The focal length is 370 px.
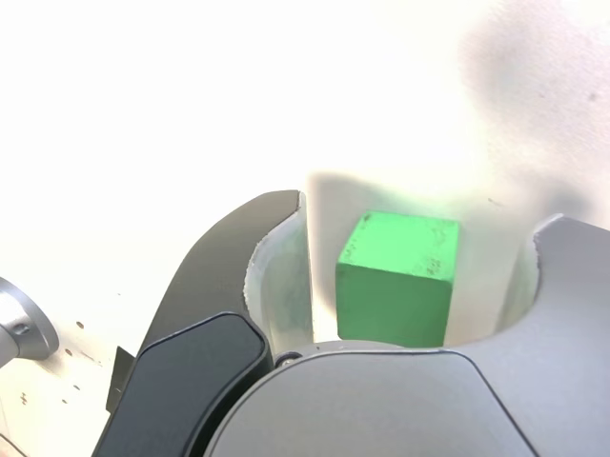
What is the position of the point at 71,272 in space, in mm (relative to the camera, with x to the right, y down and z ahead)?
(-184, 35, 293)

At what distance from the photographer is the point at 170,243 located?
228 millimetres

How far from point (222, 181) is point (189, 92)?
4.4 cm

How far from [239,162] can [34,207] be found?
18.6 cm

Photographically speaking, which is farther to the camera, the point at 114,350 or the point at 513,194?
the point at 114,350

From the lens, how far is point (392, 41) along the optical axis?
0.129 meters

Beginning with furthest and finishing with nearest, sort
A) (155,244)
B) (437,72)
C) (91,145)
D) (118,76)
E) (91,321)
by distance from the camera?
1. (91,321)
2. (155,244)
3. (91,145)
4. (118,76)
5. (437,72)

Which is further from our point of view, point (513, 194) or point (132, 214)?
point (132, 214)

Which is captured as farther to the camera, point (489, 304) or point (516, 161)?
point (489, 304)

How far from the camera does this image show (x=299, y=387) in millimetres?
56

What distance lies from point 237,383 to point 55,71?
21.0 cm

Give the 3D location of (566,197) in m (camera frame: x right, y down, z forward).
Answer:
(0.094, -0.011, 0.132)

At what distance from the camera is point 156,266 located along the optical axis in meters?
0.245

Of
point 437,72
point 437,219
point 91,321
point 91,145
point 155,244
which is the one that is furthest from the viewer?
point 91,321

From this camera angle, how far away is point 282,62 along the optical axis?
147 mm

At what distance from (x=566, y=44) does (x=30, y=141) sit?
279mm

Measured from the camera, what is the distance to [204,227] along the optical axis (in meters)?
0.210

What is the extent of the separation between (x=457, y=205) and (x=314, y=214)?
64 mm

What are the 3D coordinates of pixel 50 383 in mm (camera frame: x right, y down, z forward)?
(-301, 184, 440)

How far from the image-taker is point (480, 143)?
5.28 inches

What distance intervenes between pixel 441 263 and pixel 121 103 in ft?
0.562

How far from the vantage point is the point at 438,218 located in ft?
0.505

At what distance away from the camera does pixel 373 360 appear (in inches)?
2.29
